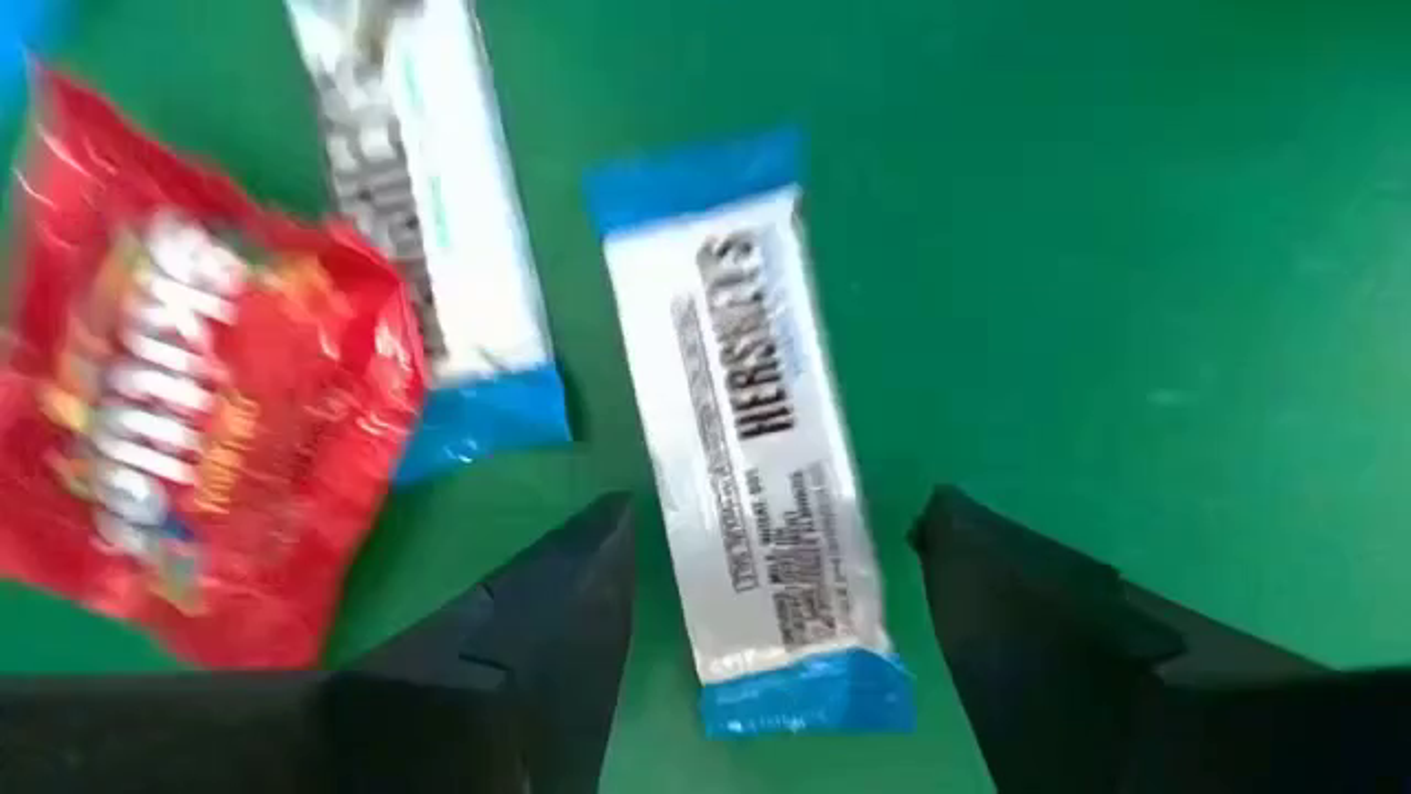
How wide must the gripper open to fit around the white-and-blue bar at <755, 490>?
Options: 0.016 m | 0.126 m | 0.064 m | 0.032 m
0.032 m
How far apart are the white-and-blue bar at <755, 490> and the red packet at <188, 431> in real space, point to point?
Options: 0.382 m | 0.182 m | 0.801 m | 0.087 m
0.087 m
